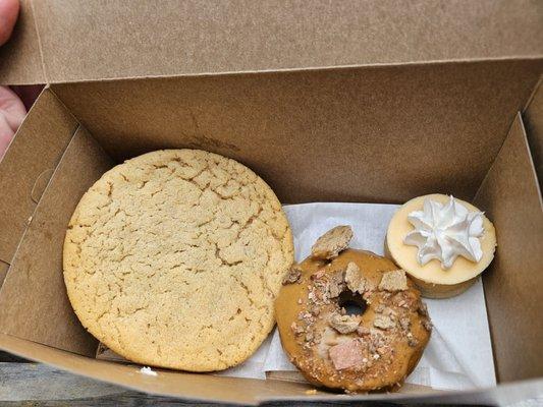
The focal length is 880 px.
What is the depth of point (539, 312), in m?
0.417
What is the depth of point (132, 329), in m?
0.473
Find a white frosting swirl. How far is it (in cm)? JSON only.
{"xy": [445, 232], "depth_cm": 47.0}
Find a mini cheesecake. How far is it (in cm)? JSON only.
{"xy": [440, 243], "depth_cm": 46.8}
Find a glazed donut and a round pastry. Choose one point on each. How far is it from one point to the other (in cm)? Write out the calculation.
Glazed donut: at (342, 332), depth ≈ 45.5 cm
Round pastry: at (177, 259), depth ≈ 48.6 cm
Difference in the image plane ≈ 9.6 cm
Depth difference = 48.6 - 45.5 = 3.1 cm
Total distance = sqrt(difference in the image plane^2 + depth difference^2) = sqrt(9.6^2 + 3.1^2) = 10.1 cm
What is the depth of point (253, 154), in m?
0.503
